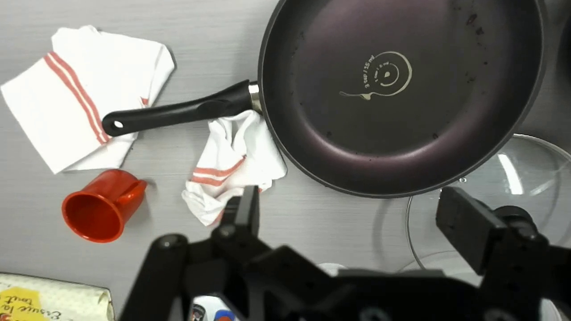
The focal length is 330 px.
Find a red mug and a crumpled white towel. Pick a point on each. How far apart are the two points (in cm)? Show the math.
Red mug: at (107, 196), depth ≈ 47.2 cm
Crumpled white towel: at (229, 160), depth ≈ 43.2 cm
Difference in the image plane ≈ 19.0 cm
Depth difference = 47.2 - 43.2 = 4.0 cm
Straight-line distance = √(difference in the image plane² + depth difference²) = √(19.0² + 4.0²) = 19.4 cm
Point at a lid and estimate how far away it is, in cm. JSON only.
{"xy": [535, 182], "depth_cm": 47.0}
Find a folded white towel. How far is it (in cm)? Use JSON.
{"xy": [76, 98], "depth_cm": 47.4}
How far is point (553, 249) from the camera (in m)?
0.115
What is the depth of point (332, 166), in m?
0.467
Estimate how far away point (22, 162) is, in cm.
55.4
